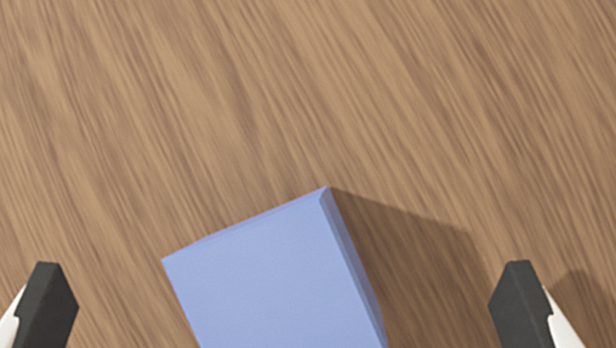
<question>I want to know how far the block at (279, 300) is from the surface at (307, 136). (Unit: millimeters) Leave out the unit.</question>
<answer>50</answer>
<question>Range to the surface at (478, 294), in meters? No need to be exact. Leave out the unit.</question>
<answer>0.12</answer>
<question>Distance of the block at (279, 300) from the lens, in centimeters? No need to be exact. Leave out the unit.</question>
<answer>9</answer>
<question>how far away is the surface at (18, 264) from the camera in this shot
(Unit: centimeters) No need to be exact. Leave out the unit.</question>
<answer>13</answer>
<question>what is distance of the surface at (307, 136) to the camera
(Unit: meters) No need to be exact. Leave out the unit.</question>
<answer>0.13</answer>
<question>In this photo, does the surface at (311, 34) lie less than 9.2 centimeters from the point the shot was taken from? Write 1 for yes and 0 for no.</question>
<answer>0</answer>
